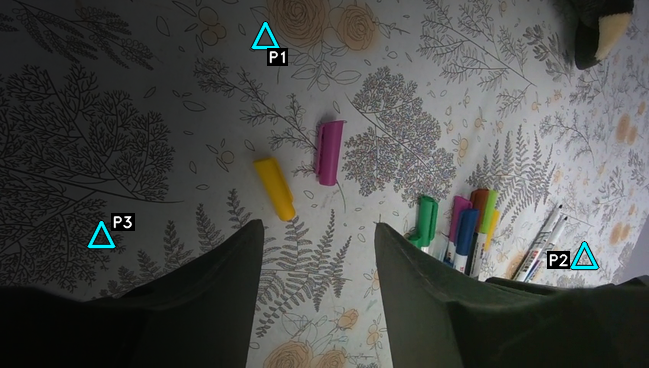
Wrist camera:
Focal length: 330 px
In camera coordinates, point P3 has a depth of 6.3 in.
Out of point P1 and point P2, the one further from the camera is point P2.
